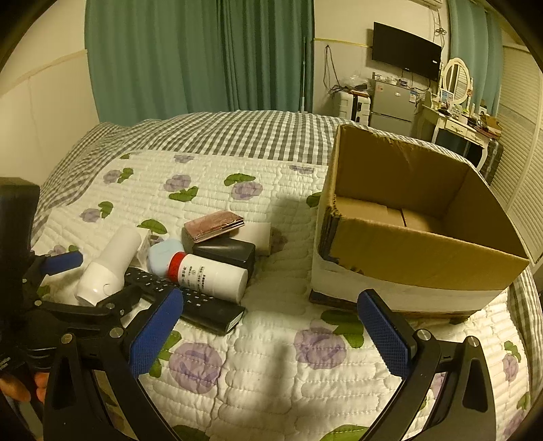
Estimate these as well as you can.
[request] Estimate the distance between the camera and the black case at pixel [226, 253]. A rough figure will do. Answer unknown if you can't see it.
[reply] Around 22 cm.
[request] I'd like the distance from the camera to the point at [233, 244]. A rough figure will do.
[reply] Around 24 cm.
[request] Does this frame include the black remote?
[reply] Yep.
